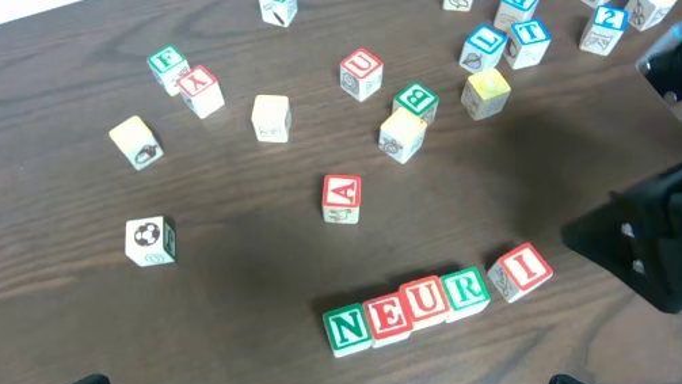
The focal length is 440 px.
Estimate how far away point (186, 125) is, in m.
0.428
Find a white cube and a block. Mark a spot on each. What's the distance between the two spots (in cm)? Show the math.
White cube: at (484, 42), depth ≈ 41.5 cm
Block: at (519, 272), depth ≈ 32.4 cm
Gap in the image plane ≈ 21.2 cm
Depth gap = 41.5 - 32.4 = 9.1 cm
Straight-line distance = √(gap in the image plane² + depth gap²) = √(21.2² + 9.1²) = 23.1 cm
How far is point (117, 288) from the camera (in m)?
0.365
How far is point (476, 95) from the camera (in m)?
0.396
